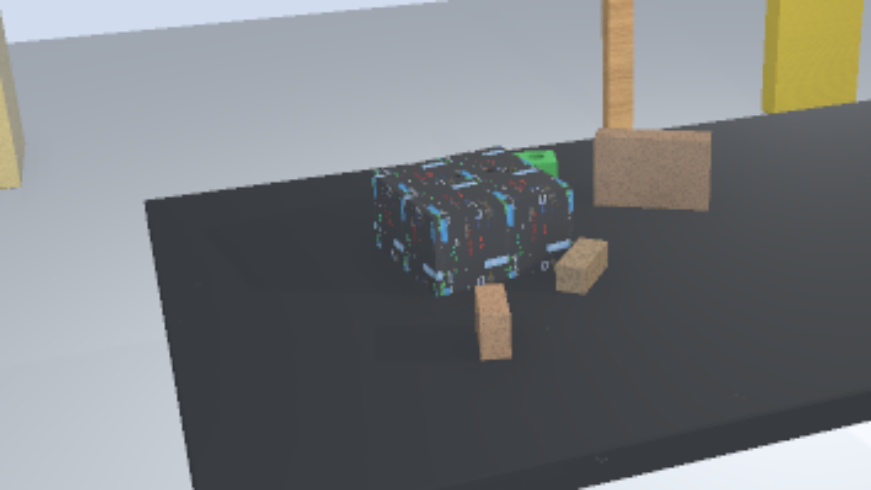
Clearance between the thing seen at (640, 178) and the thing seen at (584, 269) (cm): 14.4
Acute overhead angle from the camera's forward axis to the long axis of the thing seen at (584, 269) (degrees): 27
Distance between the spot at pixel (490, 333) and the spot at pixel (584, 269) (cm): 13.8
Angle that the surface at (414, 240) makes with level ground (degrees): 90
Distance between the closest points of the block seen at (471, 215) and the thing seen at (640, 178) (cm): 9.1
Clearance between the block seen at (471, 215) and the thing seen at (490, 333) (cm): 7.3
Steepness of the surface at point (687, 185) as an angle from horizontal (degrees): 90
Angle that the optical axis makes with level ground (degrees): 23
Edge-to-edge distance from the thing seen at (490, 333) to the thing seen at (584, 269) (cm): 8.1
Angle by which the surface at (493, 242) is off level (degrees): 90
